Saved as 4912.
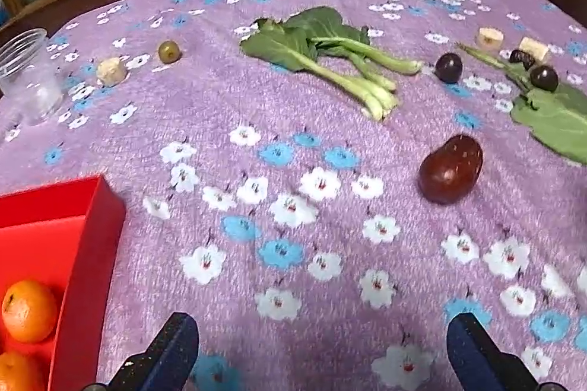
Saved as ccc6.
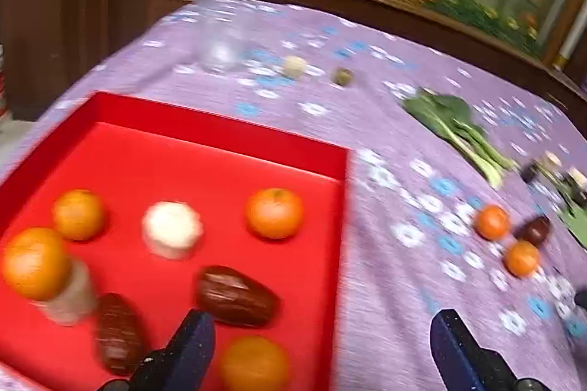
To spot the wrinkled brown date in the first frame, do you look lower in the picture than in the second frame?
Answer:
No.
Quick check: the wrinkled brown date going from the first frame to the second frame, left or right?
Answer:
Left.
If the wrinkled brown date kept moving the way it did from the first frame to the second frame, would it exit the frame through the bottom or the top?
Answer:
The bottom.
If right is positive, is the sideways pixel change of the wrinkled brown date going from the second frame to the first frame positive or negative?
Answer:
Positive.
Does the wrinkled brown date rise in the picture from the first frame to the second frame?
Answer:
No.
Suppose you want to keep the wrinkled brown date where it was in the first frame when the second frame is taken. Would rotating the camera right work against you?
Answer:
Yes.
